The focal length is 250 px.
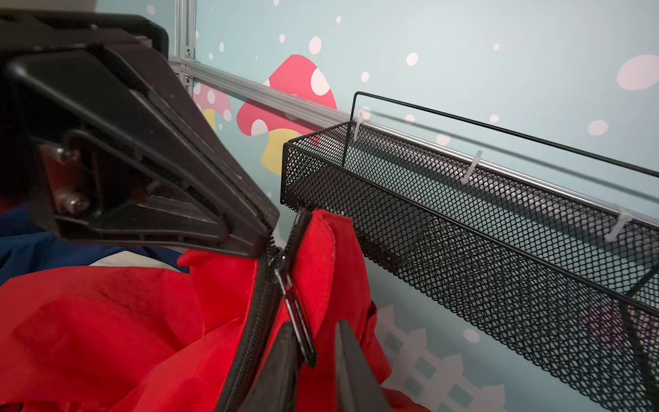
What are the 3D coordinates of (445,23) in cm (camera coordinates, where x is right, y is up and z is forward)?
(15.7, 23.2, 34.3)

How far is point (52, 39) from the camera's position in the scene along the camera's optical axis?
0.221ft

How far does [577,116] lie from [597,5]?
0.105 metres

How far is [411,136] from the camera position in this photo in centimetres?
37.5

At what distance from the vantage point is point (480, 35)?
0.328 metres

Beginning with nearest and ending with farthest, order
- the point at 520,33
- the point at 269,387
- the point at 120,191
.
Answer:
1. the point at 269,387
2. the point at 120,191
3. the point at 520,33

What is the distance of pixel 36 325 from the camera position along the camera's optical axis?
0.206 meters

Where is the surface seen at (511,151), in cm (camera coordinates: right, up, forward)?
(23.6, 6.7, 33.8)

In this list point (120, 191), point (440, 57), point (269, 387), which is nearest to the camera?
point (269, 387)

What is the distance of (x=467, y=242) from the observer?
214mm

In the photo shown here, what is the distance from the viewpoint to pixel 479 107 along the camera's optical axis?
0.346m

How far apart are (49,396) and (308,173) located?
28.6 centimetres

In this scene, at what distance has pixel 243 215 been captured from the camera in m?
0.091

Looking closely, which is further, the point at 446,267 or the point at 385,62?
the point at 385,62

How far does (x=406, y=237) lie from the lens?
0.248m

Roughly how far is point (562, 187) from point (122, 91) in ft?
1.331

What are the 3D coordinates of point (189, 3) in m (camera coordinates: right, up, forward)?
(-0.338, 0.457, 0.576)

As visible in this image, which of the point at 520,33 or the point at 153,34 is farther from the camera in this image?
the point at 520,33

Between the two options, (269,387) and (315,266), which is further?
(315,266)

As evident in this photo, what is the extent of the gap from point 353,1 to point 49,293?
20.50 inches

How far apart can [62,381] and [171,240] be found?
0.229 meters

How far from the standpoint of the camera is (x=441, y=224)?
220 millimetres

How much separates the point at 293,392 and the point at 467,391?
49.8cm
